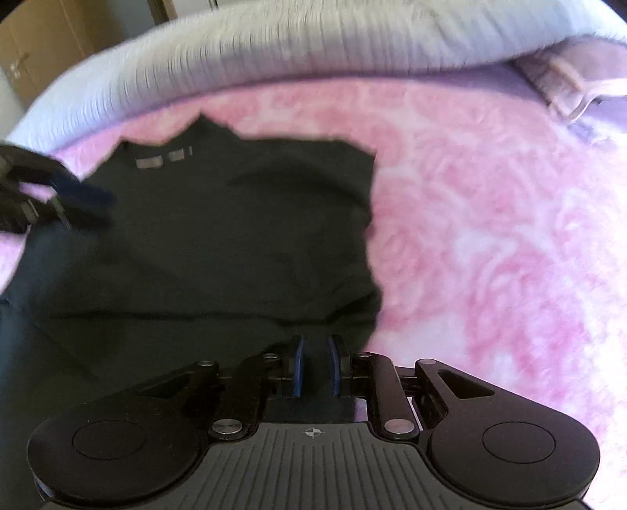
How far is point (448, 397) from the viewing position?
0.201 ft

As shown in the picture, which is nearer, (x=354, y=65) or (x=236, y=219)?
(x=236, y=219)

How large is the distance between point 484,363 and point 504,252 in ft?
0.31

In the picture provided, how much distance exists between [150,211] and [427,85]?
1.189ft

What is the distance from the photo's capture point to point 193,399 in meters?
0.06

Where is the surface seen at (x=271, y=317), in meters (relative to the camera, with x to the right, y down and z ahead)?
(-0.025, 0.025, 0.156)

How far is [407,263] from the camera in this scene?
0.683 ft

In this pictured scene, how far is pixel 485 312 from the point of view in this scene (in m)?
0.18

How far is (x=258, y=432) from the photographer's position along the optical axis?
0.05 metres

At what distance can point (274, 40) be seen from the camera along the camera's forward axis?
30.5cm

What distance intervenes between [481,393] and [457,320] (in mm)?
133

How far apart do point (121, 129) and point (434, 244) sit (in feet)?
1.69

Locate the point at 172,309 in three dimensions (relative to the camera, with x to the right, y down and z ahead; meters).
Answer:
(-0.087, 0.023, 0.160)

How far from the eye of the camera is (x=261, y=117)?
0.992 ft

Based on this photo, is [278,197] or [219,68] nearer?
[278,197]

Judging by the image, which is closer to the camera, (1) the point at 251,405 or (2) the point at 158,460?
(2) the point at 158,460

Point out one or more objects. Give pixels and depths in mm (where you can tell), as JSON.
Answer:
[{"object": "pink fuzzy blanket", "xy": [489, 235], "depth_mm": 214}, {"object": "lilac garment", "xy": [568, 86]}, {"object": "pale grey ribbed cover", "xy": [314, 42], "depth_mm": 302}, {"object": "black T-shirt", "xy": [219, 235], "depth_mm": 188}, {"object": "cardboard box", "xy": [47, 42]}]

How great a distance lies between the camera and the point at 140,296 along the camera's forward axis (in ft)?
0.55
